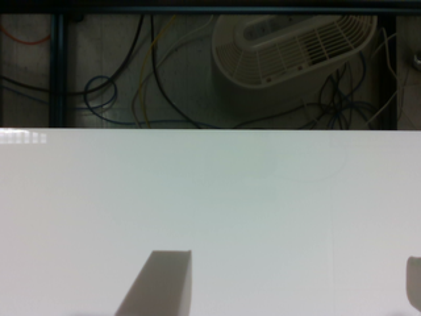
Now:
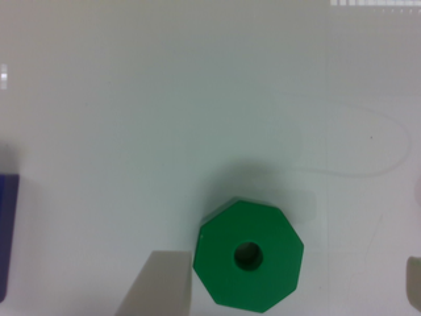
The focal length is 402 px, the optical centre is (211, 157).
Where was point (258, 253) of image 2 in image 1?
out of view
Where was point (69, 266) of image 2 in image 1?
out of view
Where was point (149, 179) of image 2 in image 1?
out of view
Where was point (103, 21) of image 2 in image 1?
[184, 249]
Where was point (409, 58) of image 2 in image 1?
[362, 269]
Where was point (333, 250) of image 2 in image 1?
out of view
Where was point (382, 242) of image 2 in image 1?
out of view
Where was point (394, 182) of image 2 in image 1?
out of view
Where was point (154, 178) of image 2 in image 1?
out of view
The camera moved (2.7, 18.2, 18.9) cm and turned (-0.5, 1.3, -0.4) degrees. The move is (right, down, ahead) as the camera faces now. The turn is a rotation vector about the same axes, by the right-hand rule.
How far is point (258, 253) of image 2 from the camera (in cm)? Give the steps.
Same point in image 1: out of view, so can't triangulate
Depth by eye ≈ 24.0 cm
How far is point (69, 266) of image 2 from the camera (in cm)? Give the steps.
Same point in image 1: out of view, so can't triangulate
Depth by eye ≈ 25.3 cm
